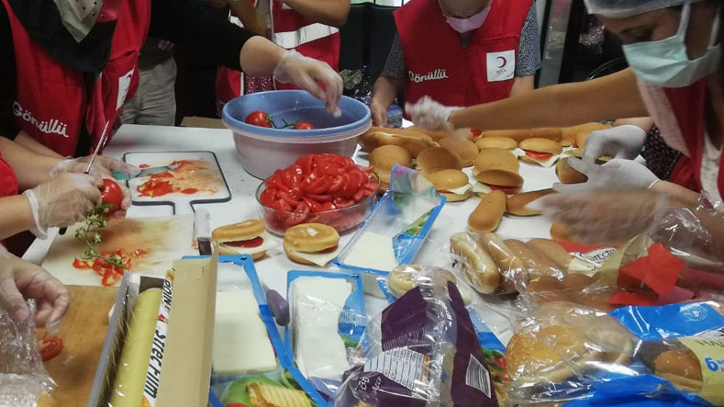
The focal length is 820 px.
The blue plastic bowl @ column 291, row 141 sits 173 centimeters from the camera.
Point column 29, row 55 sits 176 centimeters from the camera.
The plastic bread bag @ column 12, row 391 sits 98 centimeters from the camera.
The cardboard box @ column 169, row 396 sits 91 centimeters from the camera.
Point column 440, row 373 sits 94 centimeters from the camera.
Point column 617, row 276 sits 113 centimeters from the camera.
